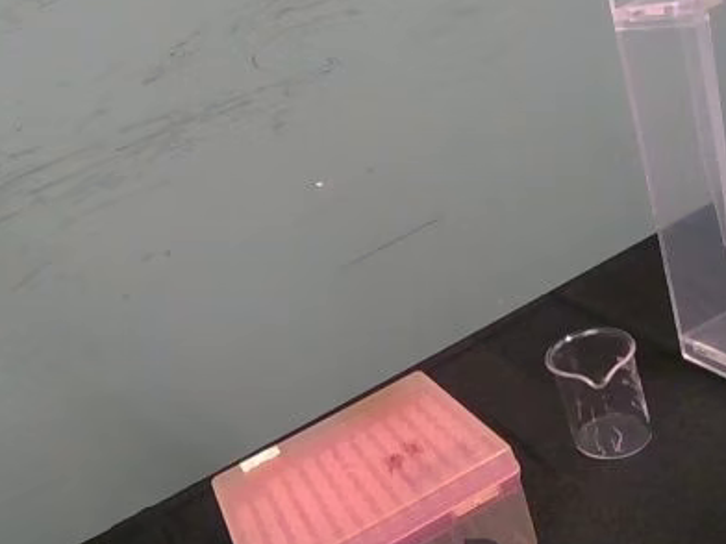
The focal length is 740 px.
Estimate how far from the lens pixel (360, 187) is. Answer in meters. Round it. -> 0.69 m
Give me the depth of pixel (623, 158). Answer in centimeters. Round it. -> 80 cm
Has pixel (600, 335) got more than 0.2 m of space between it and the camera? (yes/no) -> yes
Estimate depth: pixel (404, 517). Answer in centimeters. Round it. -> 29 cm
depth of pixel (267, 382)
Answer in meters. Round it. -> 0.71 m
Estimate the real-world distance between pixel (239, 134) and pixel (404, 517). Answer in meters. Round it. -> 0.43 m
